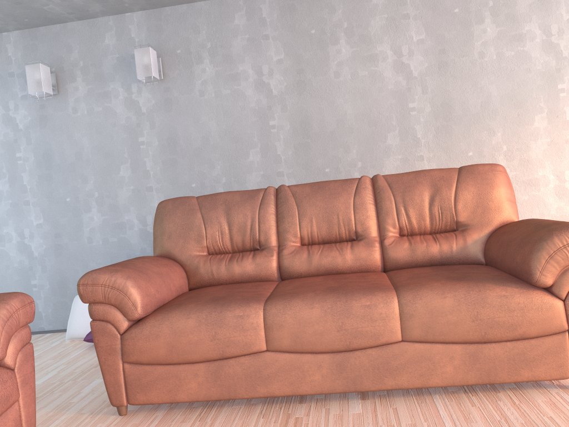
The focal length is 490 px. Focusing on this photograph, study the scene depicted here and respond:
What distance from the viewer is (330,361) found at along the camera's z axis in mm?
2036

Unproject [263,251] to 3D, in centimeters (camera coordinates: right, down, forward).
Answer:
(-12, 21, 273)

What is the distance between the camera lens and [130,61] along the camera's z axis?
153 inches

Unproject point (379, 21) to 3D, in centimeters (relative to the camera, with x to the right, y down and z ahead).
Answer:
(70, -142, 366)

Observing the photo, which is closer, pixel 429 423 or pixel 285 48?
pixel 429 423

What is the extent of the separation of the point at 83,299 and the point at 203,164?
1.88 metres

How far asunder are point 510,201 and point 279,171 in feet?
5.62

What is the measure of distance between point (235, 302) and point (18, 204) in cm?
277

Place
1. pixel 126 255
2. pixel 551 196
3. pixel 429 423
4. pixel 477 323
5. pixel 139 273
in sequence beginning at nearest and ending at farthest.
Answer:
pixel 429 423
pixel 477 323
pixel 139 273
pixel 551 196
pixel 126 255

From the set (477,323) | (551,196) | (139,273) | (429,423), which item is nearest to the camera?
(429,423)

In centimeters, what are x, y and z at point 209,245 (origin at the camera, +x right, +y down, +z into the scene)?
(-42, 18, 280)

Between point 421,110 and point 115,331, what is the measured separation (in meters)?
2.64

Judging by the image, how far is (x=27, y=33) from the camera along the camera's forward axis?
398 centimetres

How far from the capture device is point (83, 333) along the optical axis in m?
3.63

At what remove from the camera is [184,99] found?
3.85 meters

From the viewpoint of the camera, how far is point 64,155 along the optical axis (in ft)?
13.1

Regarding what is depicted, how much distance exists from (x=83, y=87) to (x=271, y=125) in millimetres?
1561

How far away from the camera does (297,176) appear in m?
3.77

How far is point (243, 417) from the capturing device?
2.03 meters

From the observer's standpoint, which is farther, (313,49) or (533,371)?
(313,49)

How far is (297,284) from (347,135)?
1660 mm

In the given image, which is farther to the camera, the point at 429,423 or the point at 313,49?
the point at 313,49

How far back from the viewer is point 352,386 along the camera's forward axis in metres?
2.03
